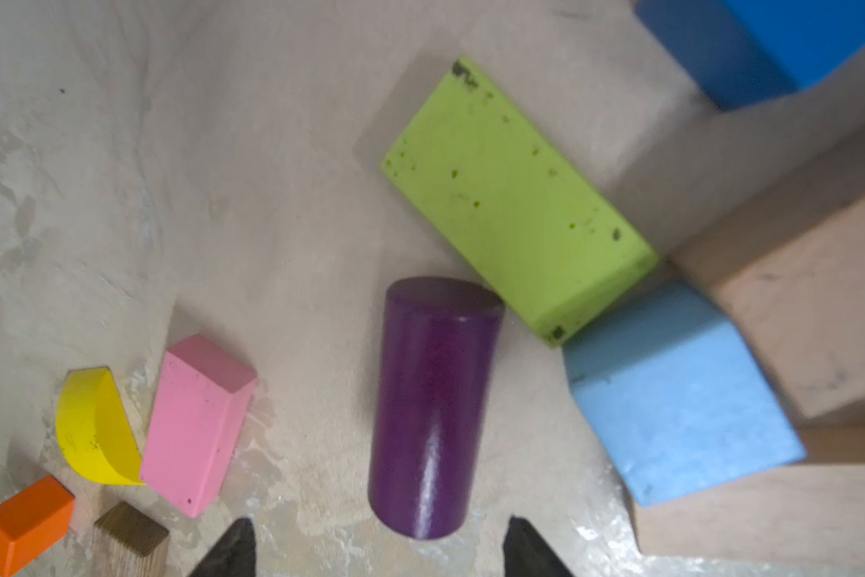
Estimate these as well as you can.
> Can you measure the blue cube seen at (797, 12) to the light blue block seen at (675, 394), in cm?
about 5.9 centimetres
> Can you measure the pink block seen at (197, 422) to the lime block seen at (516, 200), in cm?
about 12.4 centimetres
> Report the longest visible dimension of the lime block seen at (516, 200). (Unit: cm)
about 6.0 centimetres
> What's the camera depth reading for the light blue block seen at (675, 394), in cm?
about 8.0 centimetres
